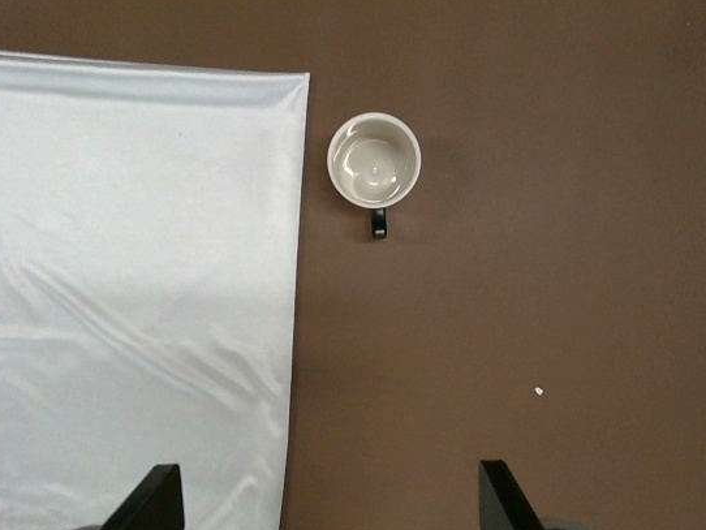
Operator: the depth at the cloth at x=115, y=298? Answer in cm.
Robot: 57.7 centimetres
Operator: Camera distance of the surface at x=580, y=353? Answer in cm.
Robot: 57.5 centimetres
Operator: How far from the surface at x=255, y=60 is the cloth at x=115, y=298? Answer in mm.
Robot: 311 millimetres
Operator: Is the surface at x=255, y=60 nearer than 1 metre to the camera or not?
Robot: yes
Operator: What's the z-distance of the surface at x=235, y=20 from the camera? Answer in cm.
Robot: 56.3 centimetres
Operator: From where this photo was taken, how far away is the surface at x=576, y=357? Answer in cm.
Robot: 57.6 centimetres
